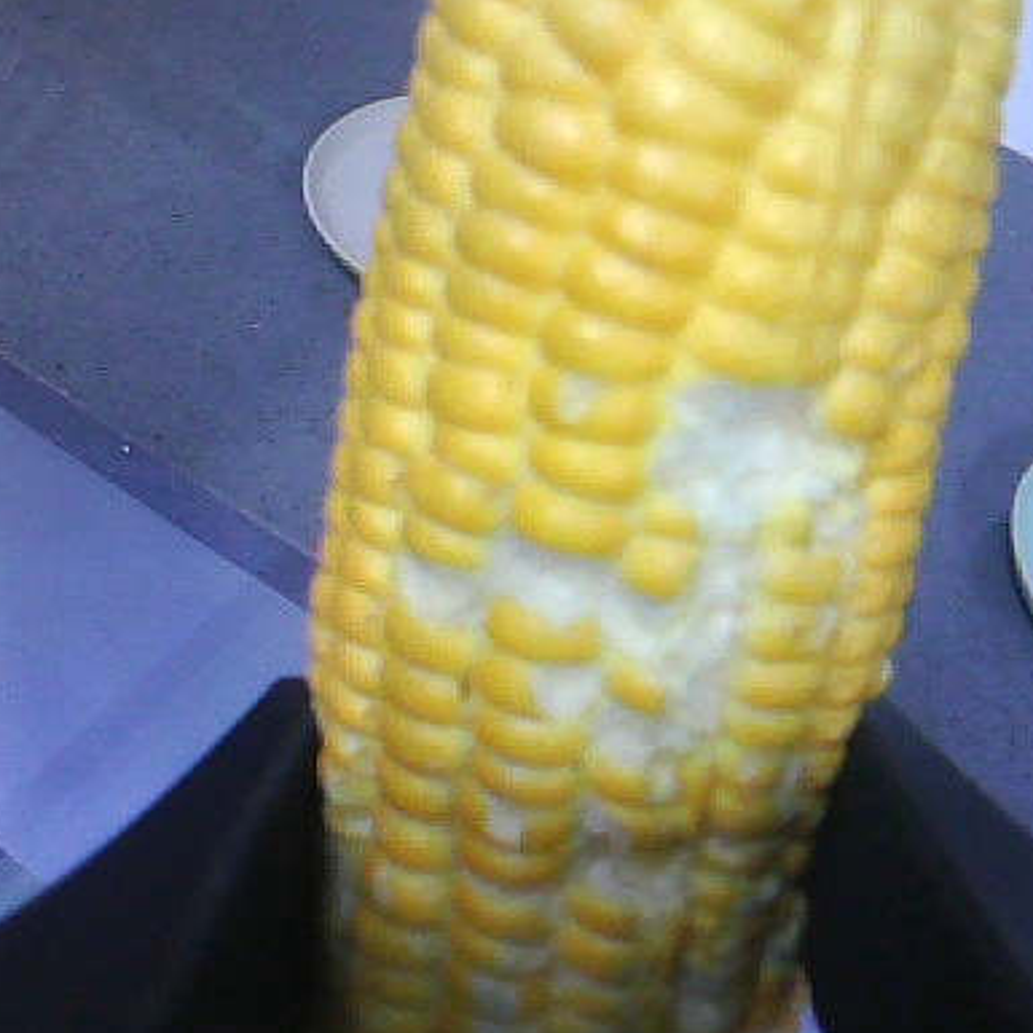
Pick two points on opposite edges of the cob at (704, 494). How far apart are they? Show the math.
Physical size ≈ 4.3 cm
Edge pixels: (342, 440), (918, 527)
Size in the image = √((918 - 342)² + (527 - 440)²) = 583 px
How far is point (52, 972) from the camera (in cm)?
7.4
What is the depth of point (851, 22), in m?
0.080
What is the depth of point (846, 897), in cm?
9.8
